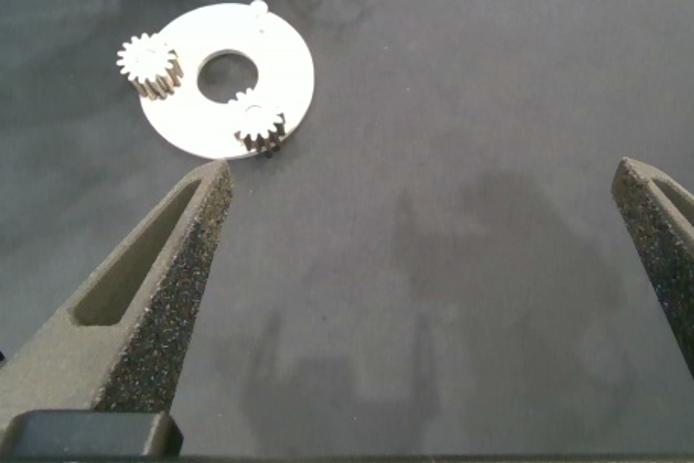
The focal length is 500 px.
Operator: A crop window starts centred on the image; to bring it closer to the white disc at (x=219, y=29), should it slide right or left?
Robot: left
Operator: If the image is turned a quarter turn counterclockwise, does the silver planetary gear at (x=259, y=133) end up lower or higher than the small silver toothed metal gear at (x=148, y=58)?
Robot: higher
Operator: After turning the image 90 degrees counterclockwise, is the silver planetary gear at (x=259, y=133) above or below the small silver toothed metal gear at (x=148, y=58)?
Robot: above
Operator: To keep the white disc at (x=219, y=29) in view, which half of the photo should you cover, the right or left?
Robot: right
